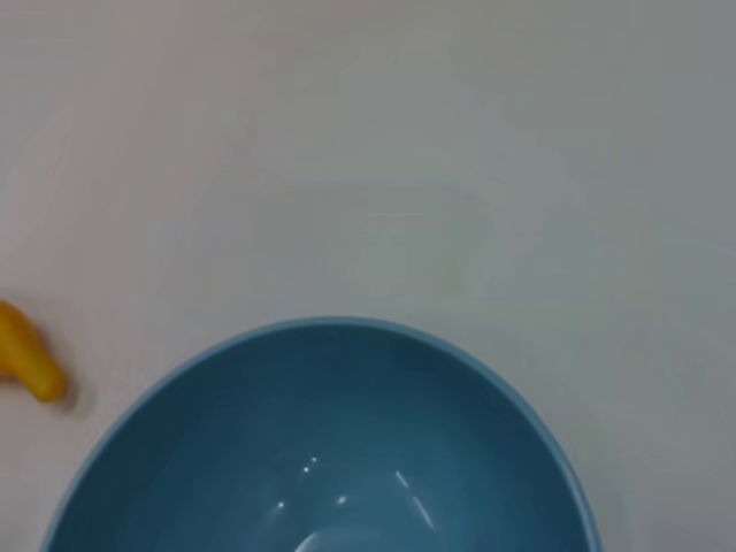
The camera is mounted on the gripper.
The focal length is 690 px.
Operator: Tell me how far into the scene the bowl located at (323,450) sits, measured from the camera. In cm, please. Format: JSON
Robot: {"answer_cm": 25.7}
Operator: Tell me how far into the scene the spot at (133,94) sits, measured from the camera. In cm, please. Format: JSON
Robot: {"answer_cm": 43.4}
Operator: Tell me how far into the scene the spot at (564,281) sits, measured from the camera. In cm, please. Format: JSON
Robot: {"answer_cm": 29.0}
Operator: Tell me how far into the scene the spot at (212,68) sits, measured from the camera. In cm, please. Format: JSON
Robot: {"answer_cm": 43.1}
